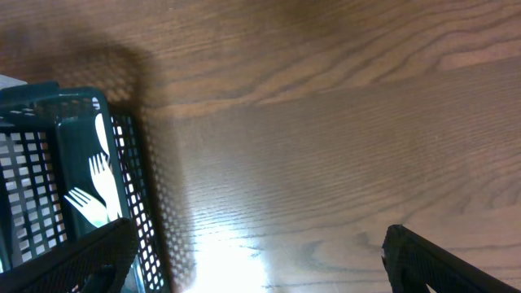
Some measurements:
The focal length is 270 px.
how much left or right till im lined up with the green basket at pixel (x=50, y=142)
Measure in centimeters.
24.9 cm to the left, more or less.
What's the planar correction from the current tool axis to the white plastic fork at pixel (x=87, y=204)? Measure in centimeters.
It's 20.6 cm to the left and 12.4 cm down.
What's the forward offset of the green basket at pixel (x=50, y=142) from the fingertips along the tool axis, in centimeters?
21.1 cm ahead.
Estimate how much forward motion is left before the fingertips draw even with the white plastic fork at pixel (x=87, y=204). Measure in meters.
0.184 m.
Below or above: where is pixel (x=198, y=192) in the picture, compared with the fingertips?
In the picture, pixel (x=198, y=192) is above the fingertips.
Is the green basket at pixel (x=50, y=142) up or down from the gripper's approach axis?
To aim directly at the green basket at pixel (x=50, y=142), the end effector must shift, in its own frame, down.
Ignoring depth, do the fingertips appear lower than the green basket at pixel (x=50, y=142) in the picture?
Yes.
